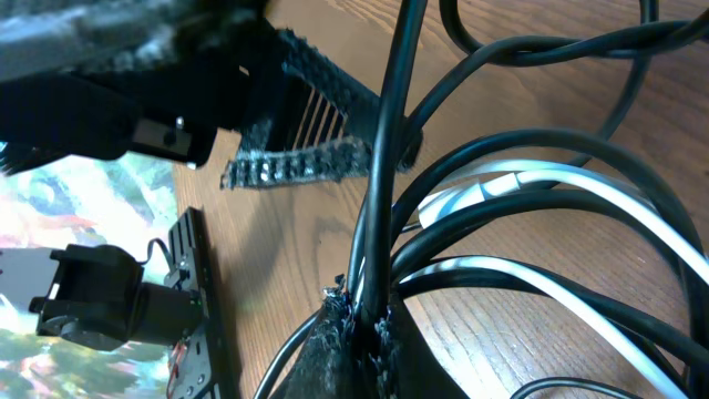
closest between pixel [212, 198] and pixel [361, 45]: Pixel [361, 45].
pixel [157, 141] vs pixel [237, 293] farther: Pixel [237, 293].
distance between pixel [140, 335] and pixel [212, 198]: 25.5 centimetres.
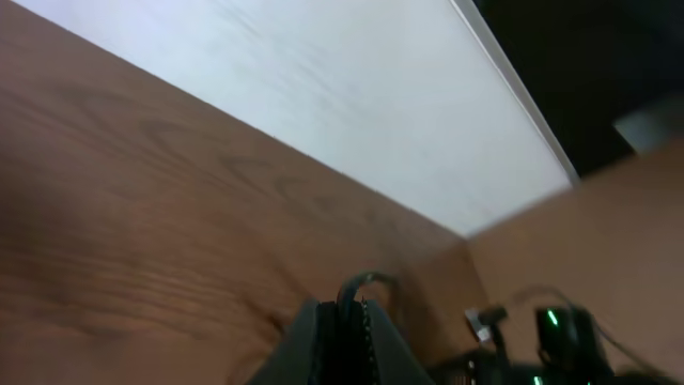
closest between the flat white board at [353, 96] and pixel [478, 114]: The flat white board at [353, 96].
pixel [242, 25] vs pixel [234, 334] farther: Pixel [242, 25].
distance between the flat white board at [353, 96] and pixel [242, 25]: 21.1 centimetres.
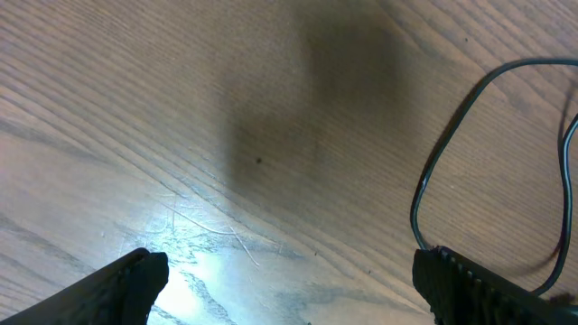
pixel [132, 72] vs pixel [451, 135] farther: Pixel [451, 135].
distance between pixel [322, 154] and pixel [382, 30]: 10.5 centimetres.
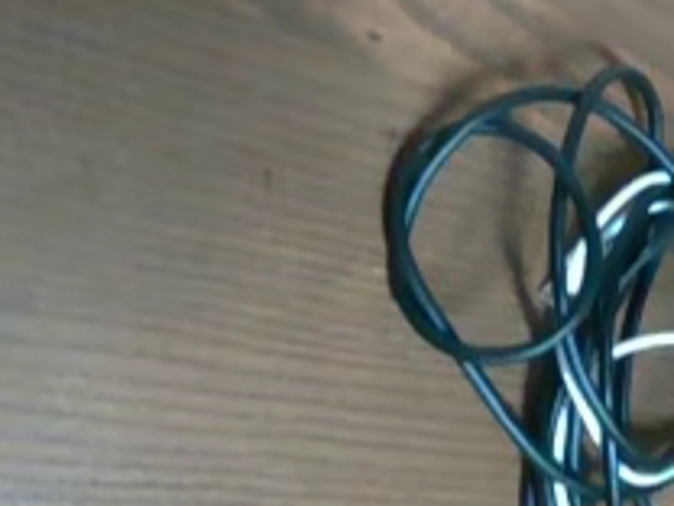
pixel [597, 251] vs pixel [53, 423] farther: Pixel [597, 251].
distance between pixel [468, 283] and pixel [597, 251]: 4.2 centimetres.
